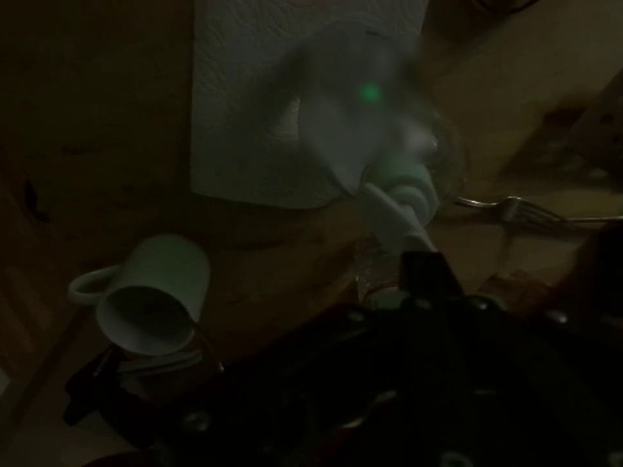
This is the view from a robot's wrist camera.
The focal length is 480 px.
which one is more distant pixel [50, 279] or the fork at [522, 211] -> pixel [50, 279]
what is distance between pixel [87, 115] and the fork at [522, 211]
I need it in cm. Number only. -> 40.5
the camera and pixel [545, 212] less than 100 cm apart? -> Yep
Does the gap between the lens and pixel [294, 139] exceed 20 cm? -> Yep
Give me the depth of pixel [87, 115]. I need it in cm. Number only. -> 41.3
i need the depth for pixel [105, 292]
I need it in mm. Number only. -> 391
